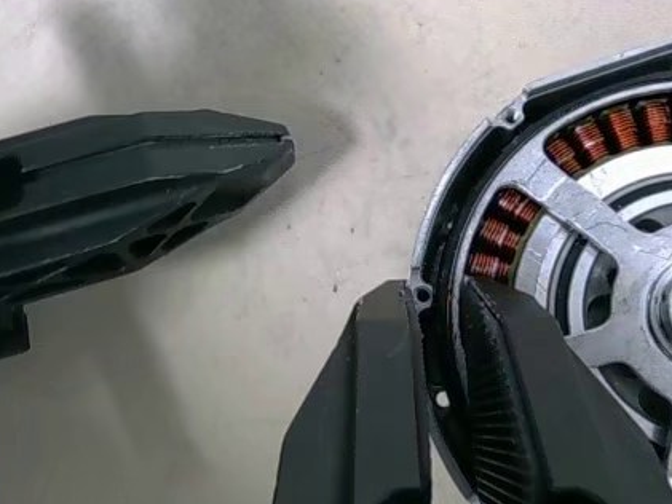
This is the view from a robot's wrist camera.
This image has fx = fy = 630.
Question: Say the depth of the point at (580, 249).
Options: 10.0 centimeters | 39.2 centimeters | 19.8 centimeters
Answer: 10.0 centimeters

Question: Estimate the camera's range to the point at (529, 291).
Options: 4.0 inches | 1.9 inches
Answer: 4.0 inches

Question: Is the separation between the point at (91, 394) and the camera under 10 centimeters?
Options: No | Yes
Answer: No

